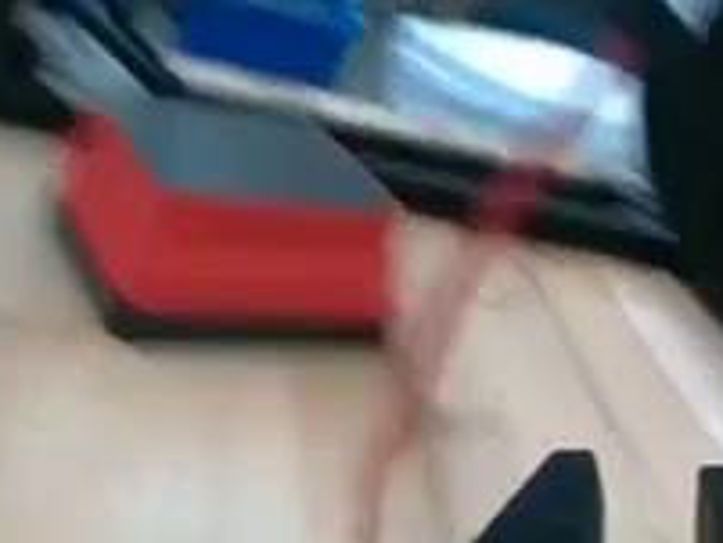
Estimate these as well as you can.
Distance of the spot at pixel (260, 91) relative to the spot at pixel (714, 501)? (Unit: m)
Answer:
about 0.624 m
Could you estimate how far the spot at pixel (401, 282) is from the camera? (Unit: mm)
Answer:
about 518 mm
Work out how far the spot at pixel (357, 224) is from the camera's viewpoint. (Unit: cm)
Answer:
about 42.7 cm
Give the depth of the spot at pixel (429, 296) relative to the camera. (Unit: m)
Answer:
about 0.510 m
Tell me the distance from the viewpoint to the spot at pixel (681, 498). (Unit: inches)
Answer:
about 16.0 in
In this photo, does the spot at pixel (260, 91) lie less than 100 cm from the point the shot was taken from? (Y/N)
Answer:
Y
